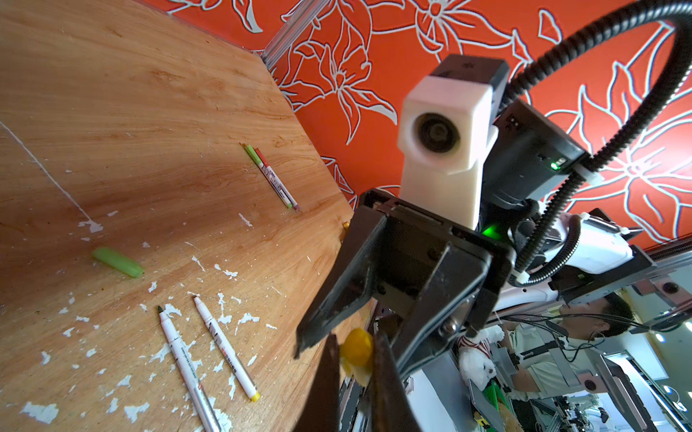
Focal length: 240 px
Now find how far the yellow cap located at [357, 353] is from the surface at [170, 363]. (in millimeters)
258
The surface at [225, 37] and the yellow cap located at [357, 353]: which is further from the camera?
surface at [225, 37]
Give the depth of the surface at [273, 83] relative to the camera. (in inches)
28.2
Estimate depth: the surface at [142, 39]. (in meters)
0.399
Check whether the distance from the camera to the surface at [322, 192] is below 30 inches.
yes
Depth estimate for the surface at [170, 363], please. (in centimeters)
23.8
